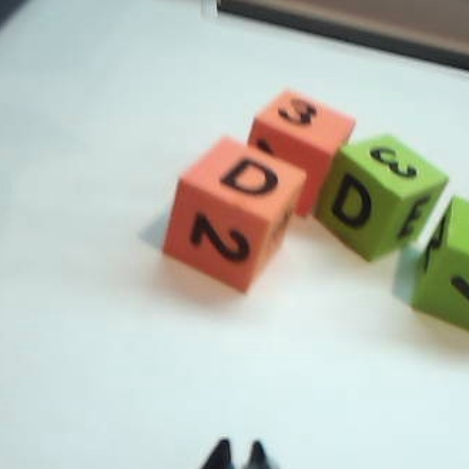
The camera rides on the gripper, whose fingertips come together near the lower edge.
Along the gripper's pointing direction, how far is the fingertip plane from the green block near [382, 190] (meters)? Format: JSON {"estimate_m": 0.253}
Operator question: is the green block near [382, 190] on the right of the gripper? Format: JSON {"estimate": true}
